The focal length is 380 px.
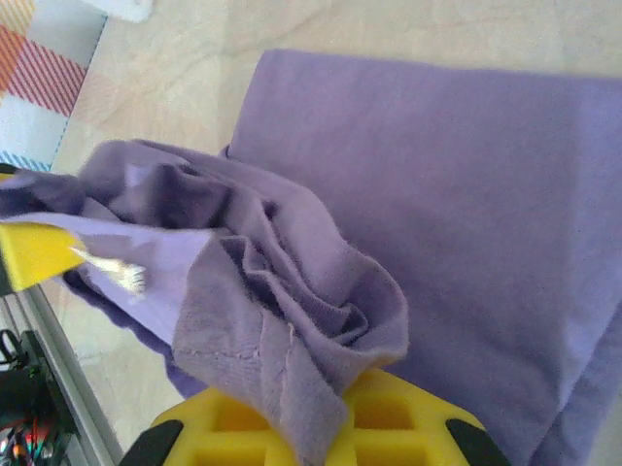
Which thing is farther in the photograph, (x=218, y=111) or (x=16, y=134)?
(x=16, y=134)

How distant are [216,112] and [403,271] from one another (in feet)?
0.786

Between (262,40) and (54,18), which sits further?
(54,18)

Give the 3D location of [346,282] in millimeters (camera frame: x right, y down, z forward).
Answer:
(9, 11, 88)

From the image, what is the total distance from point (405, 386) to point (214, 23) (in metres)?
0.397

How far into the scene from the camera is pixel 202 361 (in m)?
0.064

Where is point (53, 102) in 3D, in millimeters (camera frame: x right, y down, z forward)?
(-411, -215, 615)

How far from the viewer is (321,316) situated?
0.268 ft

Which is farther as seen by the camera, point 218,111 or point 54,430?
point 54,430

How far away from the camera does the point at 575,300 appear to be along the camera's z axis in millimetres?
133

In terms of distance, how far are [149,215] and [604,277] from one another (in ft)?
0.502

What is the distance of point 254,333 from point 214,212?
0.058m

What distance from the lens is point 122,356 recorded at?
0.351 metres

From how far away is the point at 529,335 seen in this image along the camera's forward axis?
0.461ft

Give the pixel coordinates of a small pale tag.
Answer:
(121, 274)

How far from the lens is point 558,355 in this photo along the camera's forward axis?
134 millimetres

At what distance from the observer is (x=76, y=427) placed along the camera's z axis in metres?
0.380

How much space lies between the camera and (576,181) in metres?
0.141
